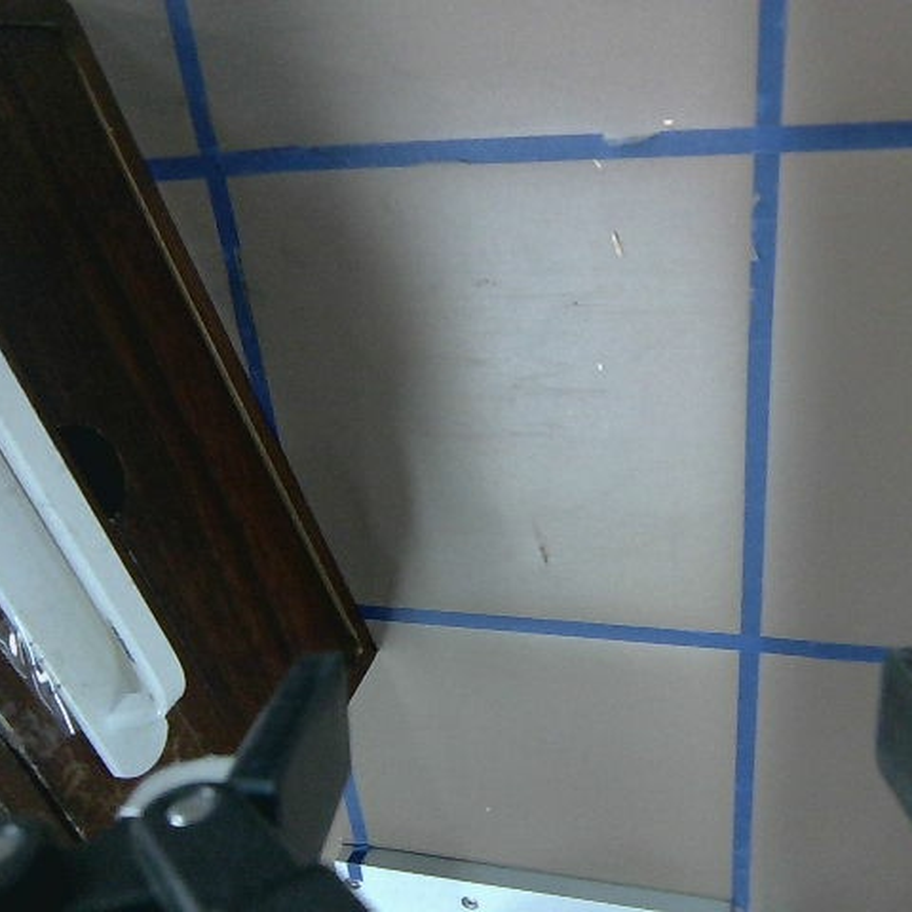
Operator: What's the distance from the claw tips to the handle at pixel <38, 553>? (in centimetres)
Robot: 21.4
